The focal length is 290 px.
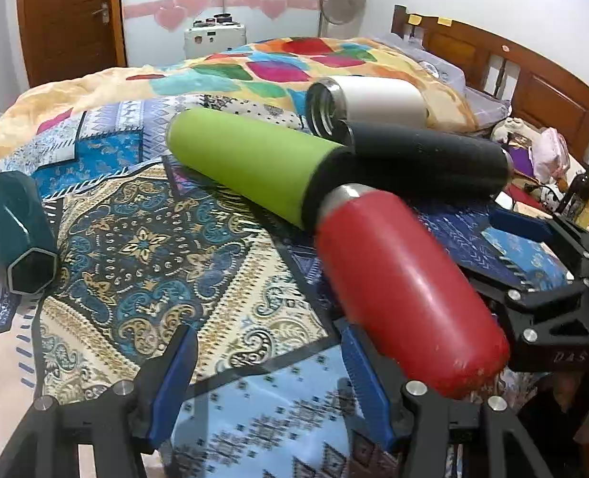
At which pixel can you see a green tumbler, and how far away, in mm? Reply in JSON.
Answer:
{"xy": [252, 166], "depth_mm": 195}

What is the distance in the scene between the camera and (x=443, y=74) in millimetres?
1003

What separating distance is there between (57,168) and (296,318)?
46.5cm

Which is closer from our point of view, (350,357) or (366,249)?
(350,357)

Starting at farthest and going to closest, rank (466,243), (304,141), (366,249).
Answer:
(466,243) → (304,141) → (366,249)

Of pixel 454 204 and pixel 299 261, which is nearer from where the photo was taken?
pixel 299 261

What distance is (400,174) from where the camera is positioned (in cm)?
22.5

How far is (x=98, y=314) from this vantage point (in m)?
0.142

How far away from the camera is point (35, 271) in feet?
0.463

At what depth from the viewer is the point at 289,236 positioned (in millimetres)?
205

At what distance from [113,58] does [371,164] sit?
8.749 feet

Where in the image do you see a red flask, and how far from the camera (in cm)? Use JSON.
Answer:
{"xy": [404, 287], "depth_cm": 11.2}

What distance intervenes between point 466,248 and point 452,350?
0.160m

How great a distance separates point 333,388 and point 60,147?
1.704 feet

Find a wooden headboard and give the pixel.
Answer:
(533,87)

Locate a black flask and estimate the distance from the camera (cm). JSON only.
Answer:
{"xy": [428, 164], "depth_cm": 22.5}

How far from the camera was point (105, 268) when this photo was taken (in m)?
0.174

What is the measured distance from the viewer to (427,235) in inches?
5.11

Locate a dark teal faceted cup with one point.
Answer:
(16, 235)

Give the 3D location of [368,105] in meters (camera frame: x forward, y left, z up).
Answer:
(0.276, -0.078, 0.139)

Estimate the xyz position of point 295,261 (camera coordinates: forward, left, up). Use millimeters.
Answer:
(190, -1, -15)

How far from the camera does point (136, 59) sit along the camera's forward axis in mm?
1505

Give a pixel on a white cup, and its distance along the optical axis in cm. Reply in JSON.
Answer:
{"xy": [371, 102], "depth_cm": 27.7}
